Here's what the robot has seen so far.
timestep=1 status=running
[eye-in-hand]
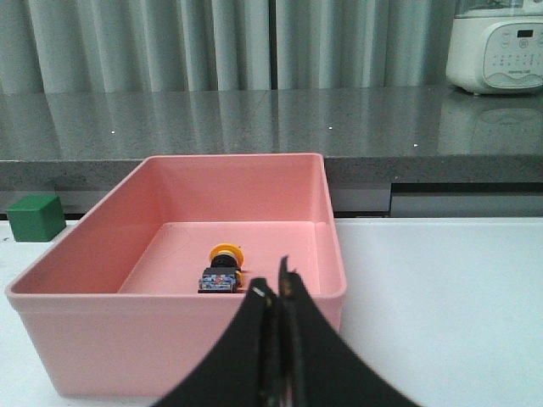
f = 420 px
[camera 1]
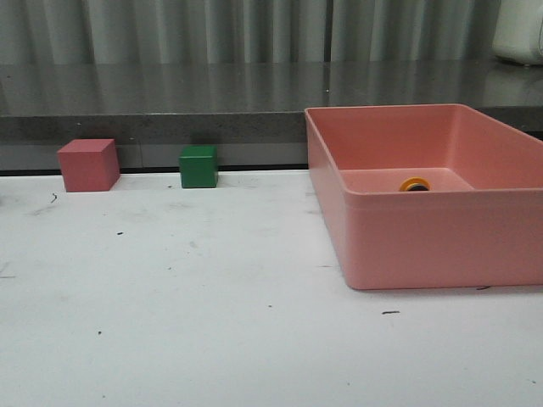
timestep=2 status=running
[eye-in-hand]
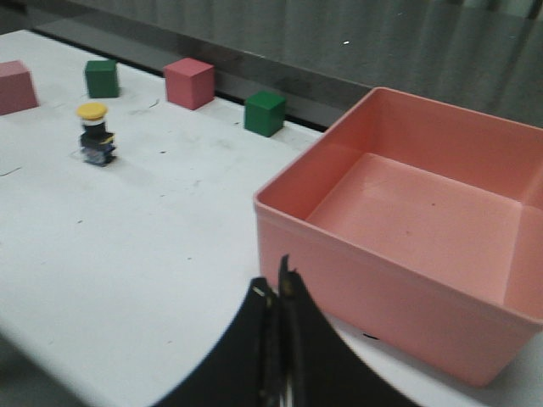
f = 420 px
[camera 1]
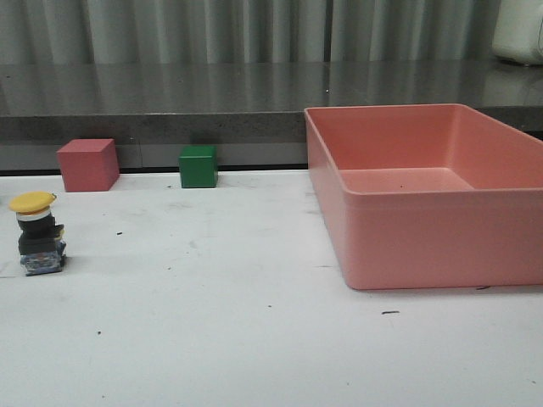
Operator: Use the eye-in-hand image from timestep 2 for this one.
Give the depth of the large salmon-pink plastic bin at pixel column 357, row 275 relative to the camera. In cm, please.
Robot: 33.8
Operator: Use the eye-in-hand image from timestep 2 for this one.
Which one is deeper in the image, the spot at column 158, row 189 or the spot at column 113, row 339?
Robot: spot at column 158, row 189
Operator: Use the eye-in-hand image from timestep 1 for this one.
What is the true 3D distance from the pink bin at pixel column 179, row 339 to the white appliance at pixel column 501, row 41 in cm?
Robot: 87.0
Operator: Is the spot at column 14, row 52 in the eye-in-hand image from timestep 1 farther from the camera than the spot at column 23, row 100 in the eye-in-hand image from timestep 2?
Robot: Yes.
